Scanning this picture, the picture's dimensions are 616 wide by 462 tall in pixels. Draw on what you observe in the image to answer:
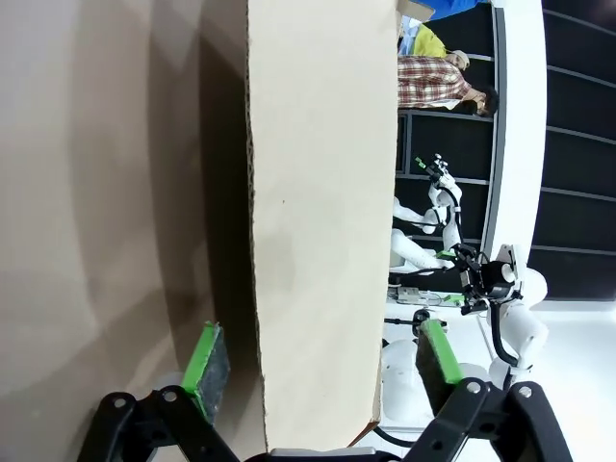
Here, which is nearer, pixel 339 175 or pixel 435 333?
pixel 435 333

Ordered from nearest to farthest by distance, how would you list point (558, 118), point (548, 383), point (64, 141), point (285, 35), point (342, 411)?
point (64, 141), point (285, 35), point (342, 411), point (548, 383), point (558, 118)

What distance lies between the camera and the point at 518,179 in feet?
13.25

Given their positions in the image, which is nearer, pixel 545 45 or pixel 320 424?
pixel 320 424

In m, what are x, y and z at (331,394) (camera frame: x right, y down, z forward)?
(0.016, 0.102, 0.210)

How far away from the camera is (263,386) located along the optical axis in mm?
149

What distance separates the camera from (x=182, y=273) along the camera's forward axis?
0.16 metres

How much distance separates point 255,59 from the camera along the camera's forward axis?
0.11m

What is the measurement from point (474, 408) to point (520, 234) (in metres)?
5.14

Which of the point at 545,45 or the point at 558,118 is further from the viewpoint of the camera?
the point at 558,118

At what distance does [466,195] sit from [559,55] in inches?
97.38

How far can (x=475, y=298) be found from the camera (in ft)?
2.12

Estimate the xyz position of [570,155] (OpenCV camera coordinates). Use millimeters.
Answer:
(3649, -1123, 3781)

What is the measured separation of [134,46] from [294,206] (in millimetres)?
93

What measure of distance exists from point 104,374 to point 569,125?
5314mm

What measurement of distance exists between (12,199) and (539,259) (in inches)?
221.42

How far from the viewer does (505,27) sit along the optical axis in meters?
3.36

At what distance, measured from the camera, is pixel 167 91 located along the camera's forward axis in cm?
13.8

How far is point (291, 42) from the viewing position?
0.12 metres

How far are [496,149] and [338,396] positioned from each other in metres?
4.68

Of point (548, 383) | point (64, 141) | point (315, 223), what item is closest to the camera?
point (64, 141)

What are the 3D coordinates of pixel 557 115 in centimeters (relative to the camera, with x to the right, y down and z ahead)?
(336.6, -163.1, 363.5)

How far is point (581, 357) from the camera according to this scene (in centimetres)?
343.0
